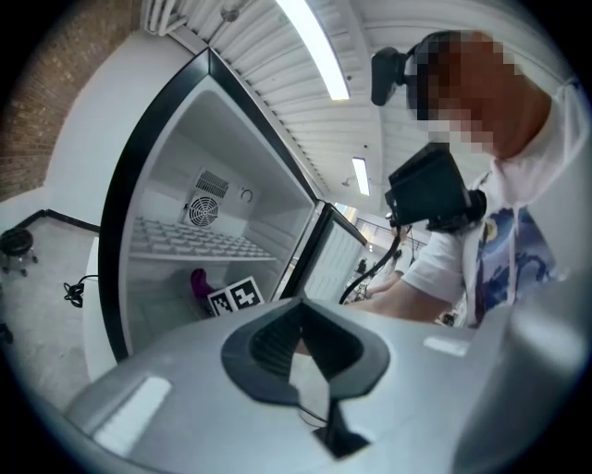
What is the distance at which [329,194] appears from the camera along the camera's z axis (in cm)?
419.0

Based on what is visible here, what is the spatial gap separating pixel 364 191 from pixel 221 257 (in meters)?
2.906

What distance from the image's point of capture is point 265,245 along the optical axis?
41.5 cm

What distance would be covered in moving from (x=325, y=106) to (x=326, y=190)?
2.814 metres

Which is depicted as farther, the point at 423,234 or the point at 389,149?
the point at 423,234

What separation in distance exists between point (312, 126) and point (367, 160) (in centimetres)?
112.1

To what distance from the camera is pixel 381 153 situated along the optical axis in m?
1.595

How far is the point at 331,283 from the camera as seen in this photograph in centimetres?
54.4

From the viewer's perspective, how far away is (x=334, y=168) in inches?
115.69

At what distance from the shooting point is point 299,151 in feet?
9.202

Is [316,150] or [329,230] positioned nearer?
[329,230]

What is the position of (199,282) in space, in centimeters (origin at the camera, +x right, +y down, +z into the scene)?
(-25.2, 12.8, 30.2)

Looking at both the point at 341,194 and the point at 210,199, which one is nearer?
the point at 210,199

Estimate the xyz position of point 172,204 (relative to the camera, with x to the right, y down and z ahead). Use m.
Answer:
(-0.272, -0.062, 0.240)

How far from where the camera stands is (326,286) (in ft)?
1.730

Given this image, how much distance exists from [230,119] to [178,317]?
410 mm

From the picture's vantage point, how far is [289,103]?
162.3 cm

